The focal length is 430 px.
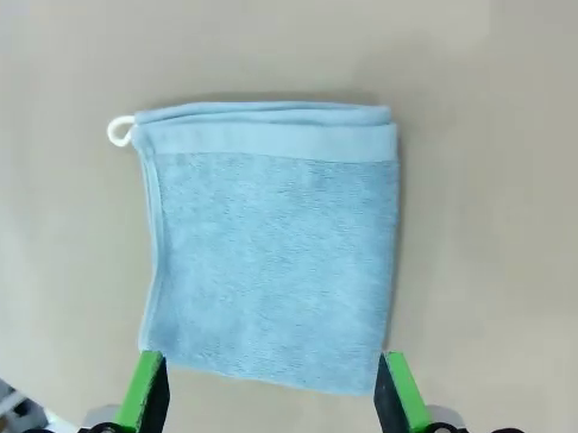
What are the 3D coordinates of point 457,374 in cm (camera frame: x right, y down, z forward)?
(11.1, 10.3, 25.6)

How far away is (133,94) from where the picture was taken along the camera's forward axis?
0.942 ft

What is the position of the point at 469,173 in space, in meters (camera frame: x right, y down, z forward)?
(0.099, -0.025, 0.224)

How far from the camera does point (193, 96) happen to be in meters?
0.27

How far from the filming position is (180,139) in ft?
0.92

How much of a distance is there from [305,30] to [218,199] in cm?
12.2

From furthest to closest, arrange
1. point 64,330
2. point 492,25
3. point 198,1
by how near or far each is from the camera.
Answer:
point 64,330
point 198,1
point 492,25

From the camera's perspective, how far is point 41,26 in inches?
11.91

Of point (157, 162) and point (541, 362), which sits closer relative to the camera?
point (541, 362)

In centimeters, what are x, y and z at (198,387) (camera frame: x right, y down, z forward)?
(-7.7, 14.5, 34.3)

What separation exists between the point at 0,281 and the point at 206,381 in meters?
0.29

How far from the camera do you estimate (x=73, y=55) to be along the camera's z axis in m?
0.30

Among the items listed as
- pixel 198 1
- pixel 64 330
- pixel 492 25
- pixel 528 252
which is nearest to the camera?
pixel 492 25

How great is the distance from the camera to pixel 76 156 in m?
0.32

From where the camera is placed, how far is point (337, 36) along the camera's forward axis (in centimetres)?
22.9

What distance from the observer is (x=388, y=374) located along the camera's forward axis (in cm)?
12.0

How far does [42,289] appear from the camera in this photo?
0.39m

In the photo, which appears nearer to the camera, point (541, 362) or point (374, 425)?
point (541, 362)

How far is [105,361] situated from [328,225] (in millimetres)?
277

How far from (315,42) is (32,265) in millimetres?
352

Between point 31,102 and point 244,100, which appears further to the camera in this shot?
point 31,102

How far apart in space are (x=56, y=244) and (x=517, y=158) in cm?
37.8
